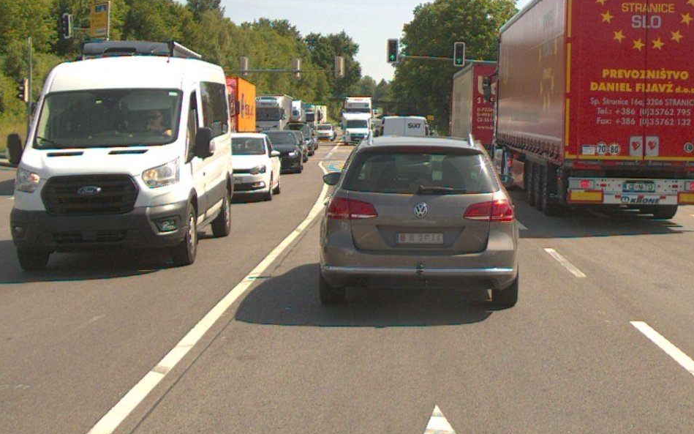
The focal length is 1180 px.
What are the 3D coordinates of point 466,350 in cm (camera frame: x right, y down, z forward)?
(84, 90, 837)

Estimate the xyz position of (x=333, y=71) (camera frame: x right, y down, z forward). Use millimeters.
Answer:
(-897, -9322, 79382)

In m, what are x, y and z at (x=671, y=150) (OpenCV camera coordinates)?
(5.08, -0.98, 18.16)

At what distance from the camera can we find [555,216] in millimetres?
21112

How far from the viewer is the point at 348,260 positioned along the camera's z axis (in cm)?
941

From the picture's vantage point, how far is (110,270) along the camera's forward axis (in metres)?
13.7

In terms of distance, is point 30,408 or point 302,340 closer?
point 30,408

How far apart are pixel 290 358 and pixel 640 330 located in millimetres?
2880

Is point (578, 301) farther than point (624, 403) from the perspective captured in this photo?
Yes

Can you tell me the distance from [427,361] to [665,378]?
5.10 feet

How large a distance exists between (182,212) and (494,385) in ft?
24.7

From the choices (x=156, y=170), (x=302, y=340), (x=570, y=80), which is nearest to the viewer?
(x=302, y=340)

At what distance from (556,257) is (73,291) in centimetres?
582

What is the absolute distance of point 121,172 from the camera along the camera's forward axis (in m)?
13.8

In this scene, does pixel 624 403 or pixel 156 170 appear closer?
pixel 624 403

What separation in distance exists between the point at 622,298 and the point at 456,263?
2.32 m

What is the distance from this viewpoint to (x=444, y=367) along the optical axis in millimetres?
7677

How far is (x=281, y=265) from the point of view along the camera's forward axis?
44.2ft

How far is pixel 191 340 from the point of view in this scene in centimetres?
879

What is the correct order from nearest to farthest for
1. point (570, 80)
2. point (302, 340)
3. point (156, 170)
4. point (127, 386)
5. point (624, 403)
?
point (624, 403) → point (127, 386) → point (302, 340) → point (156, 170) → point (570, 80)

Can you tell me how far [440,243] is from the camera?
9.40m

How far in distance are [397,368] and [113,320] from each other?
10.5 feet

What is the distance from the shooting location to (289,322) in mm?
9579
